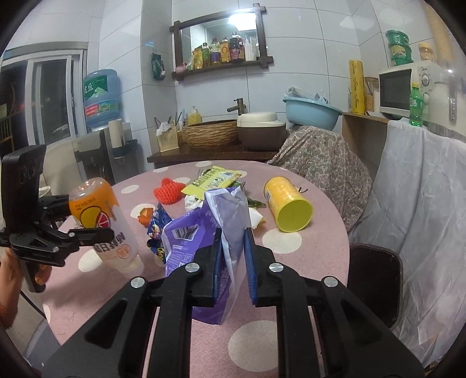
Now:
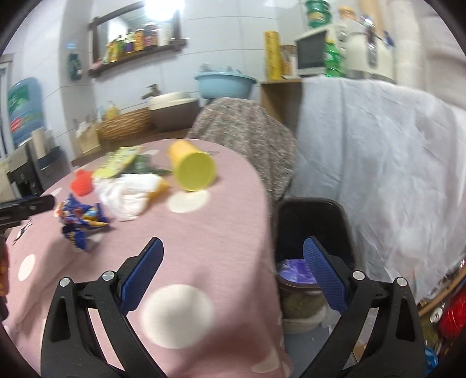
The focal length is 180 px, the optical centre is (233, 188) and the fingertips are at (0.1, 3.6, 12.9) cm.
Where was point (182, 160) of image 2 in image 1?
[285, 203]
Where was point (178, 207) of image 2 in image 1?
[273, 246]
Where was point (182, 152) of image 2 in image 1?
[286, 195]
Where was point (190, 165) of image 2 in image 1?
[292, 209]
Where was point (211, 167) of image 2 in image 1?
[309, 213]
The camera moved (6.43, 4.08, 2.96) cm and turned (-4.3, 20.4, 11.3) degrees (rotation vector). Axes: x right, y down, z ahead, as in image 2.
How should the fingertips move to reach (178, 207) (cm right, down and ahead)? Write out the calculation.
In image 1: (273, 246)
Lens distortion: too large to triangulate
Estimated depth ≈ 26.8 cm
Right of the camera ≈ -8.6 cm
Down from the camera ≈ 3.0 cm
Offset = (right, down, depth) - fingertips = (-8.6, 3.0, 26.8) - (0.1, 3.6, 12.9) = (-8.7, -0.6, 13.9) cm
Between the fingers? no
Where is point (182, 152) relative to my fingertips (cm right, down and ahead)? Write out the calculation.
In image 1: (286, 195)
Lens distortion: too large to triangulate
Estimated depth ≈ 28.5 cm
Right of the camera ≈ -8.4 cm
Down from the camera ≈ -5.9 cm
Offset = (right, down, depth) - fingertips = (-8.4, -5.9, 28.5) - (0.1, 3.6, 12.9) = (-8.5, -9.5, 15.6) cm
Between the fingers? no
